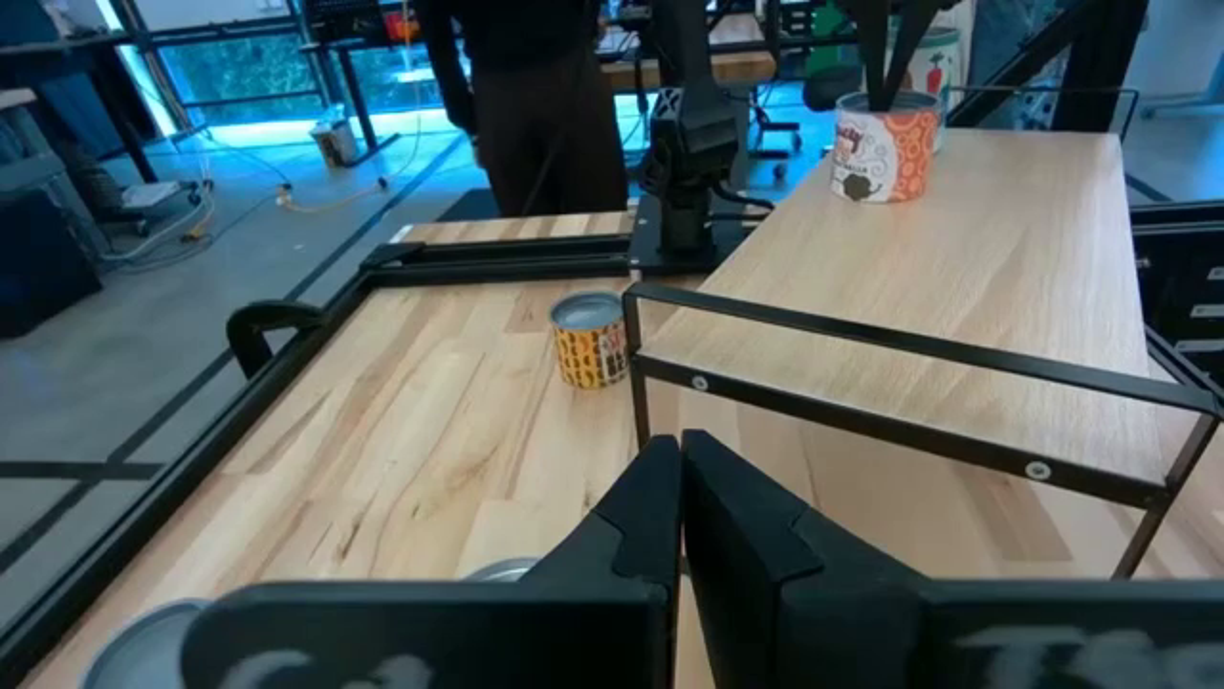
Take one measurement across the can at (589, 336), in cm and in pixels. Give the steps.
Real size ~ 7.9 cm
Edge pixels: (583, 294), (598, 386)
Apparent size = sqrt((598 - 583)**2 + (386 - 294)**2) = 93 px
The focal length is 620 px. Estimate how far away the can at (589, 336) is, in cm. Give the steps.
Depth = focal length * real size / apparent size = 620 * 7.9 / 93 = 52.7 cm
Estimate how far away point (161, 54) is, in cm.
393.6
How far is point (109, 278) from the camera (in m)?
2.84
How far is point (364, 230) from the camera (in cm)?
302.3
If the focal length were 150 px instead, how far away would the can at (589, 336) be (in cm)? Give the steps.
Depth = focal length * real size / apparent size = 150 * 7.9 / 93 = 12.7 cm
